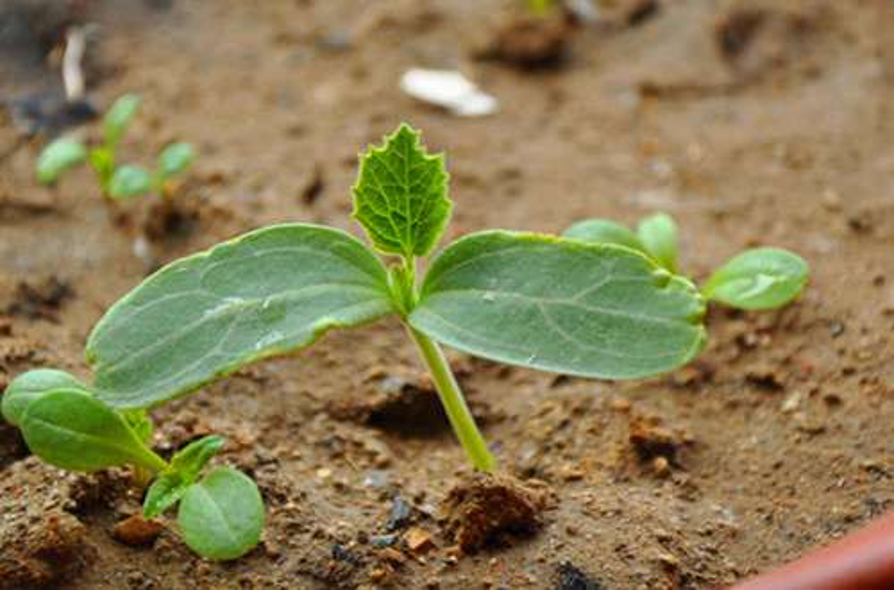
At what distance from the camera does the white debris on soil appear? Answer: 37.2 centimeters
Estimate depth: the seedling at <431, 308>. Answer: 24.8 centimeters
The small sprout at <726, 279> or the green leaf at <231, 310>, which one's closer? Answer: the green leaf
